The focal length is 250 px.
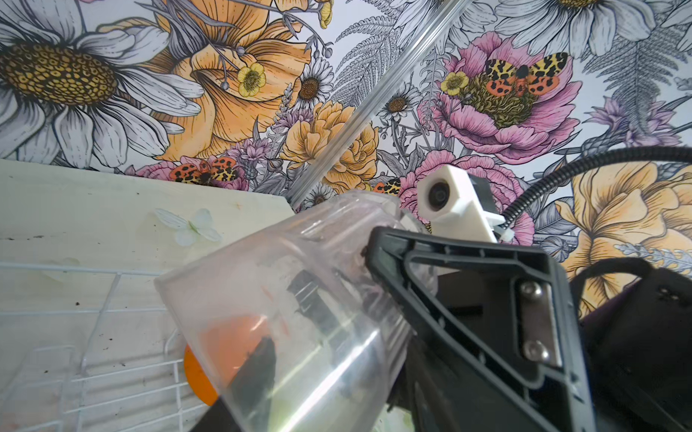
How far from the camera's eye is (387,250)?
0.085 m

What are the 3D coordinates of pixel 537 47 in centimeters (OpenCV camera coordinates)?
(43.3, -35.7, 57.0)

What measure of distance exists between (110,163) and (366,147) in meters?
0.584

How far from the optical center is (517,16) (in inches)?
23.08

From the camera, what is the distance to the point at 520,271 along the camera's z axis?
0.102 m

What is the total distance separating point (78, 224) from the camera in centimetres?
34.0

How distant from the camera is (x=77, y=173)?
382 mm

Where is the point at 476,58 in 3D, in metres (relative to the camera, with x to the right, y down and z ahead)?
(0.325, -0.368, 0.626)

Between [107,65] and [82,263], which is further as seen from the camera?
[107,65]

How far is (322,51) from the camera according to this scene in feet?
1.732

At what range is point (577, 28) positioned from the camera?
537 millimetres

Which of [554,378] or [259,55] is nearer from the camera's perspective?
[554,378]

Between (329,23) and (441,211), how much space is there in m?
0.485

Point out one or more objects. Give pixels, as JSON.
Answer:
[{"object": "clear tumbler", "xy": [303, 303]}, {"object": "orange bowl", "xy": [197, 377]}]

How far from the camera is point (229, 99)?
0.480 m

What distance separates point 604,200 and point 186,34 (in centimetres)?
80.8

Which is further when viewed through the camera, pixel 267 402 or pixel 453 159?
pixel 453 159

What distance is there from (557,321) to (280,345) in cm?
9.5
